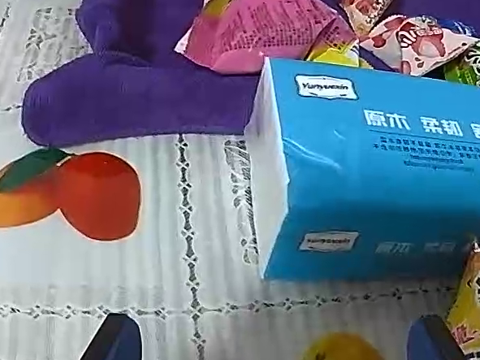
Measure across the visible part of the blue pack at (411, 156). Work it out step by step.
Physical size ~ 9.6 cm
Endpoints: (411, 77), (413, 275)
Size in the image = sqrt((413 - 411)**2 + (275 - 77)**2) = 198 px
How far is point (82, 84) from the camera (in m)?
0.228
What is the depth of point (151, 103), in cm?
24.4
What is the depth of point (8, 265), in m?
0.198
